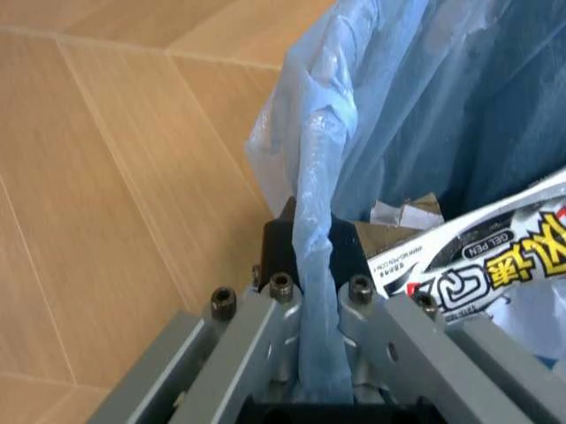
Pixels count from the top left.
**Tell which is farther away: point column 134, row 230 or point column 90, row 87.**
point column 90, row 87

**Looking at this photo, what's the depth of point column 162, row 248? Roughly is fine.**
~41 centimeters

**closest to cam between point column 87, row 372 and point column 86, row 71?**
point column 87, row 372

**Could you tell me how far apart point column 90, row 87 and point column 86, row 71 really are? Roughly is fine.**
~3 centimeters

